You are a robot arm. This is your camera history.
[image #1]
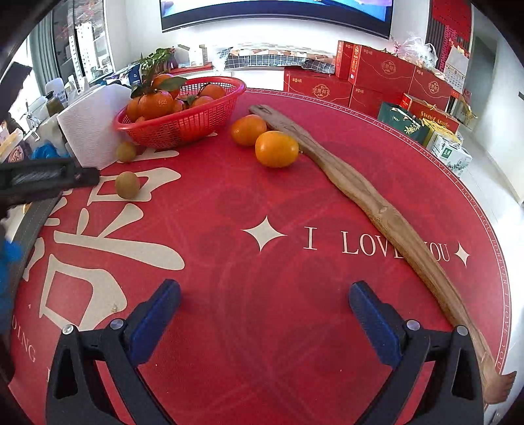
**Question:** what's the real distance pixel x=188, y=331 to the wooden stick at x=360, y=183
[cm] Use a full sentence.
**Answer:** The real-world distance between pixel x=188, y=331 and the wooden stick at x=360, y=183 is approximately 17.0 cm.

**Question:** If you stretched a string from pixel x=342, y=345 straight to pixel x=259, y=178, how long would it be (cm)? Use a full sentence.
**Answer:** Going straight from pixel x=342, y=345 to pixel x=259, y=178 covers 14.2 cm.

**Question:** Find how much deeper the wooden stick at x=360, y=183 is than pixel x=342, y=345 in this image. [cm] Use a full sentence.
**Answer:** The offset in depth of the wooden stick at x=360, y=183 relative to pixel x=342, y=345 is 6.4 cm.

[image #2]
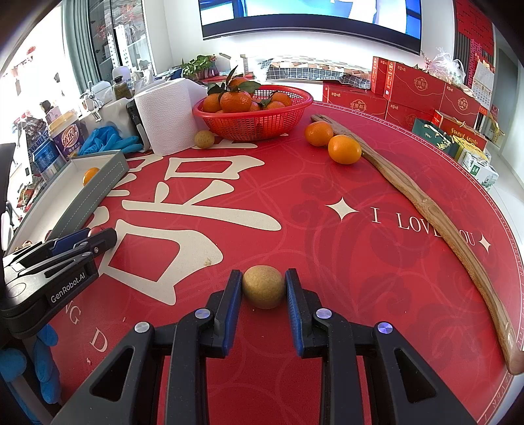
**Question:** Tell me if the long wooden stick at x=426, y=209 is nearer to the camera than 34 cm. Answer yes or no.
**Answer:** Yes

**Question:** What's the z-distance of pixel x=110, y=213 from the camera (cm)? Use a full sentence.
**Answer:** The photo places pixel x=110, y=213 at a depth of 18.7 cm.

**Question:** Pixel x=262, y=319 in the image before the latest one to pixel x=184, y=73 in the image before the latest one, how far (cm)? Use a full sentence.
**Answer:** As the crow flies, pixel x=262, y=319 in the image before the latest one to pixel x=184, y=73 in the image before the latest one is 173.2 cm.

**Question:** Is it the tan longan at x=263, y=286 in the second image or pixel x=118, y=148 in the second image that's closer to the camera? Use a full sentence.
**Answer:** In the depth comparison of the tan longan at x=263, y=286 in the second image and pixel x=118, y=148 in the second image, the closer one is the tan longan at x=263, y=286 in the second image.

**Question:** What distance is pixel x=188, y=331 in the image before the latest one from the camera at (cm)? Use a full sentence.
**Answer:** From the look of it, pixel x=188, y=331 in the image before the latest one is 9.9 cm from the camera.

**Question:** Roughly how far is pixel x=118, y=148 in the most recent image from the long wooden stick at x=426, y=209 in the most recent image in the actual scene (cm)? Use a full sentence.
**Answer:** Pixel x=118, y=148 in the most recent image and the long wooden stick at x=426, y=209 in the most recent image are 42.7 cm apart.

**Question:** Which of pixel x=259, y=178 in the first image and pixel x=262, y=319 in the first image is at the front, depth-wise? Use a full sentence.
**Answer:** Between pixel x=259, y=178 in the first image and pixel x=262, y=319 in the first image, the one closer to the camera is pixel x=262, y=319 in the first image.

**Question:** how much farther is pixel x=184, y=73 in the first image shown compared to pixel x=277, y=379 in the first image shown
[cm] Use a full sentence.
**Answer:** The depth gap between pixel x=277, y=379 in the first image shown and the farther pixel x=184, y=73 in the first image shown is 107.7 cm.

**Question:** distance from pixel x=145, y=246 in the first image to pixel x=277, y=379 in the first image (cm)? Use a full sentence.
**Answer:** distance from pixel x=145, y=246 in the first image to pixel x=277, y=379 in the first image is roughly 12.5 cm

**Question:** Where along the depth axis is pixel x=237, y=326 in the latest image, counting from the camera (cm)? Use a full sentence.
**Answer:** From where the picture was taken, pixel x=237, y=326 in the latest image is about 11.2 cm away.

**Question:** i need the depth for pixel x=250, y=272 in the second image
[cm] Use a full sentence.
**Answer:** Pixel x=250, y=272 in the second image is at a depth of 11.1 cm.

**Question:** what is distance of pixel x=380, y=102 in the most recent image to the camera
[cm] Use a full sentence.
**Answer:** Pixel x=380, y=102 in the most recent image is at a depth of 96.3 cm.

